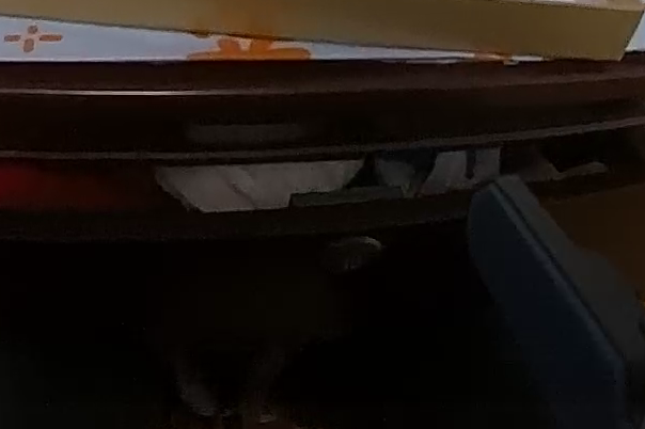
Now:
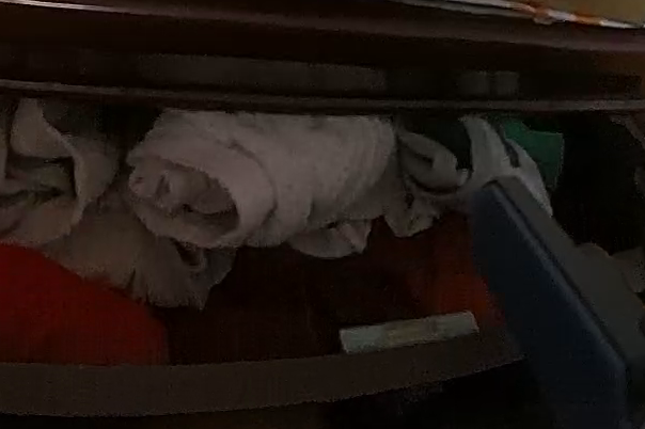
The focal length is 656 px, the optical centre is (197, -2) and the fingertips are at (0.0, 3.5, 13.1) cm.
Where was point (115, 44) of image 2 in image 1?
[121, 119]
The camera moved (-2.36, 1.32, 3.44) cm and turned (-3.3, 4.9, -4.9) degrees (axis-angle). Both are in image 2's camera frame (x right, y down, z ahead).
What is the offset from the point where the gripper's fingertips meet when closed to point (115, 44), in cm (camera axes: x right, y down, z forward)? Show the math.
In image 1: (121, 119)
Lens distortion: small
Without the rotation = (121, 119) rotated by (3.3, -4.9, 4.9) degrees = (56, 72)
Disparity in x = 56 - 115 = -59 px
Pixels from centre = 56 - 197 = -141 px
Depth = (focal length × move right - pixels from centre × move ahead) / disparity = (656 × (-2.36) - (-141) × 3.44) / (-59) = (-1548.16 - (-485.04)) / (-59) = -1063.12 / (-59) = 18.0 cm
Right of the camera = (x - centre x) × depth / focal length = (115 - 197) × 18.0 / 656 = -2.2 cm
Down from the camera = (y - centre y) × depth / focal length = (44 - (-2)) × 18.0 / 656 = 1.3 cm
Offset = (right, down, depth) - fingertips = (-2.2, 1.3, 18.0) - (0.0, 3.5, 13.1) = (-2.2, -2.2, 4.9) cm
Would the fingertips close on that exact spot? no
